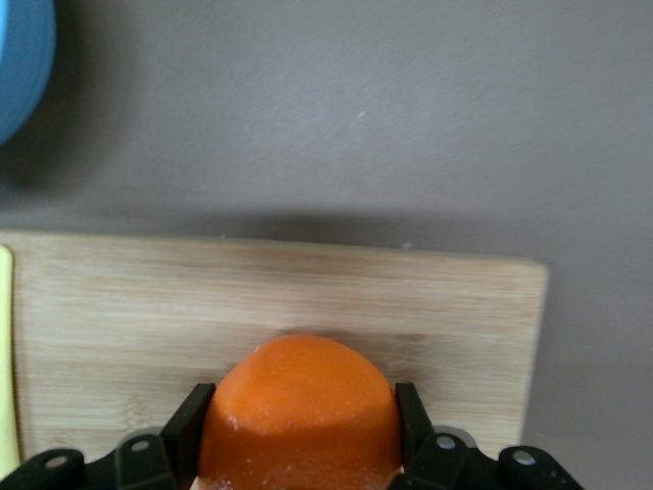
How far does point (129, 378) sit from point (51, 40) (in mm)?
136

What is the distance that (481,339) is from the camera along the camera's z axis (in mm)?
176

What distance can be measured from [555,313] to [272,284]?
0.137 metres

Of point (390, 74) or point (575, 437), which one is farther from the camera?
point (575, 437)

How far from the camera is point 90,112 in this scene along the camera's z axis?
169 millimetres

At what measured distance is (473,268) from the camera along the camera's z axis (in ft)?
0.561

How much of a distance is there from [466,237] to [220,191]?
0.114m

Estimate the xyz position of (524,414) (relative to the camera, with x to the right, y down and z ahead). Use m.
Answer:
(0.099, 0.084, 0.199)

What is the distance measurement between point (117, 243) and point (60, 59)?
0.264 ft

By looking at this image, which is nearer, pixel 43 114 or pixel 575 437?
pixel 43 114

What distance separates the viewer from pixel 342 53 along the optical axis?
168mm

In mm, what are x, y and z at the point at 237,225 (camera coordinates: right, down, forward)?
(-42, -11, 180)

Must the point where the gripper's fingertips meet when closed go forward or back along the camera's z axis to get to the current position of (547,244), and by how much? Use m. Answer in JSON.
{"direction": "forward", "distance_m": 0.020}

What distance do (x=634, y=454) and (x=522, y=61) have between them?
20.6 cm

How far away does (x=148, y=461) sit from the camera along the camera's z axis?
10.2cm

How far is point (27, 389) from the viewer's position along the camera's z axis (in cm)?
17.6

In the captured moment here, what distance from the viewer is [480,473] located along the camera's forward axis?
102 millimetres

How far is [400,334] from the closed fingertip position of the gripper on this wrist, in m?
0.050

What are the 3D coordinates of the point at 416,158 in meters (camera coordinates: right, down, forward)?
(0.039, -0.040, 0.177)

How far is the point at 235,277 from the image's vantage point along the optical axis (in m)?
0.169

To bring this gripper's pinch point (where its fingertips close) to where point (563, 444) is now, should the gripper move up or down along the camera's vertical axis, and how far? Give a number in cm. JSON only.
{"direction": "down", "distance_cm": 3.9}

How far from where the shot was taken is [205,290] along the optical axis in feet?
0.557

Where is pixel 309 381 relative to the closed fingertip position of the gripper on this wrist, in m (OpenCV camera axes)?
(0.004, -0.019, -0.034)

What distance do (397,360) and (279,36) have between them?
15.0 centimetres
